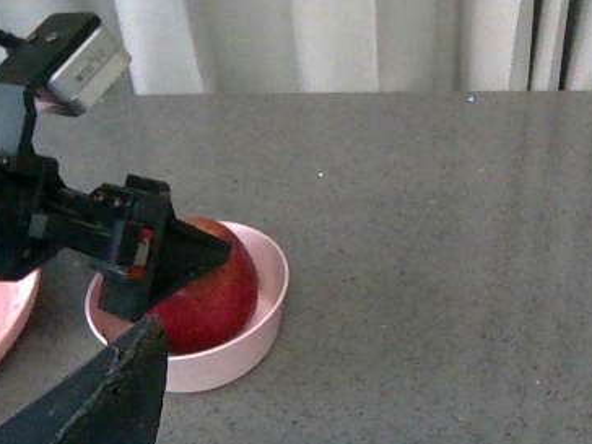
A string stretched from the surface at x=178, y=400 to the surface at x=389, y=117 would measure 0.379m.
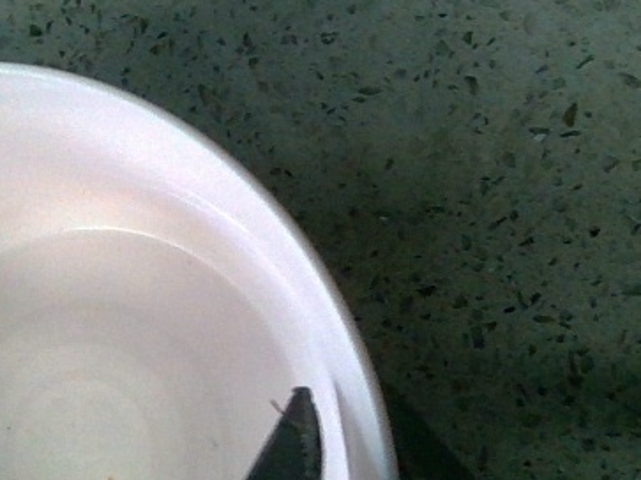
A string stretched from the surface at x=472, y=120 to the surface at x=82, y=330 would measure 0.079m.
